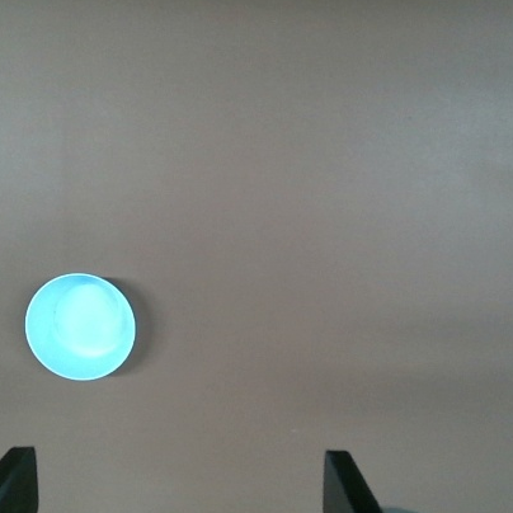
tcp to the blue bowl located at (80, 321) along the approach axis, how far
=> About 41.1 cm along the axis.
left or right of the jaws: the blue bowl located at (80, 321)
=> Should be left.
